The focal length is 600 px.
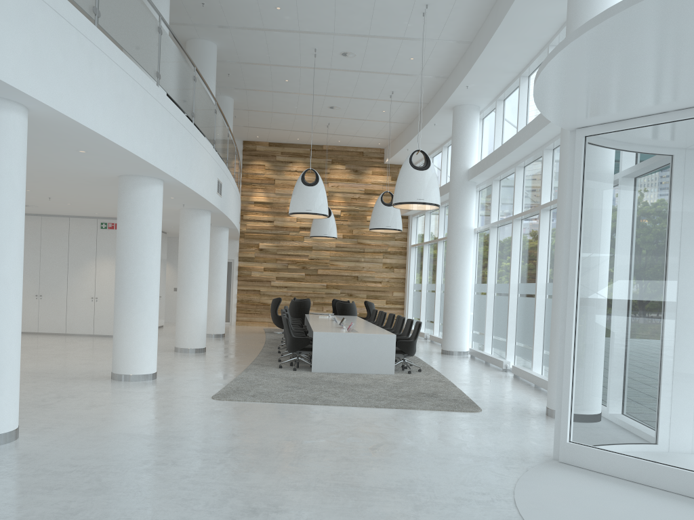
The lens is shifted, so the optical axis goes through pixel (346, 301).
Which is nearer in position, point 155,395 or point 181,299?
point 155,395

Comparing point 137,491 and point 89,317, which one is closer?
point 137,491

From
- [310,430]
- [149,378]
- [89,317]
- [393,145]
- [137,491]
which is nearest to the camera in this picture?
[137,491]

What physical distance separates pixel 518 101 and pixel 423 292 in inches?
349

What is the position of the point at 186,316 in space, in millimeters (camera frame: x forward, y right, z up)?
(12882, -3435, -320)

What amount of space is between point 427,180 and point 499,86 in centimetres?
416

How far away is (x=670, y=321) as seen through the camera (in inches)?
195

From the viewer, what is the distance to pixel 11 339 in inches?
216

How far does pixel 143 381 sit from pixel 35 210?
7816mm

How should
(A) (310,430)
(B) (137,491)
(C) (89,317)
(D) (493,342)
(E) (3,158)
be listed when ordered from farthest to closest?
(C) (89,317)
(D) (493,342)
(A) (310,430)
(E) (3,158)
(B) (137,491)

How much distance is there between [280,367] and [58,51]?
6.68 meters

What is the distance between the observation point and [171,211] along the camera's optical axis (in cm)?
1357

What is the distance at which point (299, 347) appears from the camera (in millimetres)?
10895

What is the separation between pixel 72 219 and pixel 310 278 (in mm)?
8769

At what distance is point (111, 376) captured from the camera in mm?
9228

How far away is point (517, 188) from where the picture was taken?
12.4 metres

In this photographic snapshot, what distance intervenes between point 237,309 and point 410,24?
505 inches

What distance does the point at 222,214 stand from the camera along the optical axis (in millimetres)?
13672

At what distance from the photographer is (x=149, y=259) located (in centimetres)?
912

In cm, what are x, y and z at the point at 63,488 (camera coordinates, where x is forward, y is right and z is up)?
(439, -207, -137)

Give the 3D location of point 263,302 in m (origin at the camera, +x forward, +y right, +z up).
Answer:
(21.91, -3.05, -0.03)

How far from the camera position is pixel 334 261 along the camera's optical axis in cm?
2202

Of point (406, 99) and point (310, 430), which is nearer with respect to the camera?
point (310, 430)
